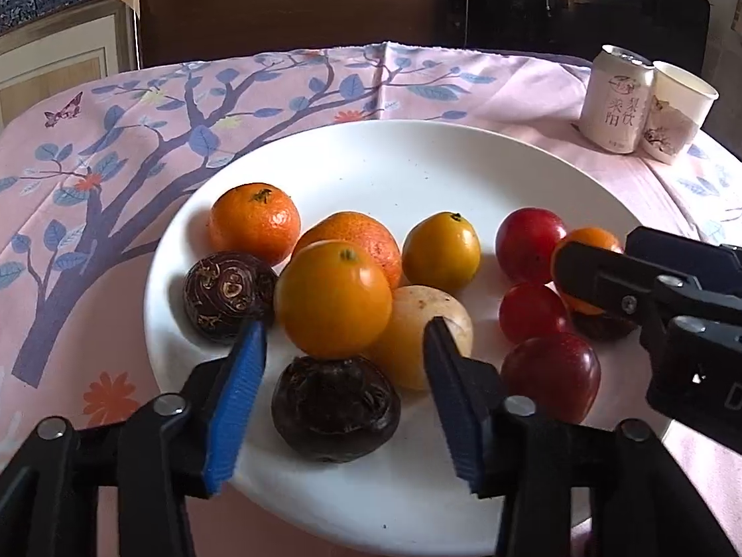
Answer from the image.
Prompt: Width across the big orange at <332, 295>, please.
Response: 3.7 cm

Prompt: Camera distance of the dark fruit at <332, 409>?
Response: 12.1 cm

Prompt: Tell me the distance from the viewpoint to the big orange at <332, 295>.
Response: 12.3 cm

